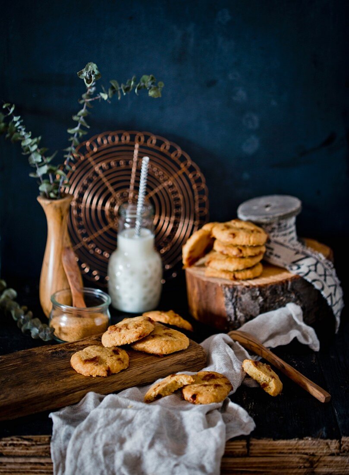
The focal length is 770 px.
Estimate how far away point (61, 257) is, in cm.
93.3
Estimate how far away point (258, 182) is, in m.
1.06
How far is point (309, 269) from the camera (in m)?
0.95
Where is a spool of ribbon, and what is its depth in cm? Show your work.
Position in the image: (292, 247)
Opposite edges: (255, 198), (342, 308)
Span in the image = sqrt((342 - 255)^2 + (308 - 198)^2) = 140 px
Real span ≈ 17.6 cm
Distance = focal length * real span / span in the image = 770 * 17.6 / 140 = 96.8 cm
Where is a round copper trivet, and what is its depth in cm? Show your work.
Position in the image: (114, 190)
Opposite edges: (68, 222), (199, 170)
Span in the image = sqrt((199 - 68)^2 + (222 - 170)^2) = 141 px
Real span ≈ 19.1 cm
Distance = focal length * real span / span in the image = 770 * 19.1 / 141 = 104.3 cm
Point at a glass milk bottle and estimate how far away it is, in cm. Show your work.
Position in the image: (135, 263)
Opposite edges: (134, 312), (135, 205)
Span in the image = sqrt((135 - 134)^2 + (312 - 205)^2) = 107 px
Real span ≈ 13.5 cm
Distance = focal length * real span / span in the image = 770 * 13.5 / 107 = 97.1 cm
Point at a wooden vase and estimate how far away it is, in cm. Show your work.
Position in the image: (55, 250)
Opposite edges: (48, 317), (58, 199)
Span in the image = sqrt((58 - 48)^2 + (317 - 199)^2) = 118 px
Real span ≈ 14.3 cm
Distance = focal length * real span / span in the image = 770 * 14.3 / 118 = 93.3 cm
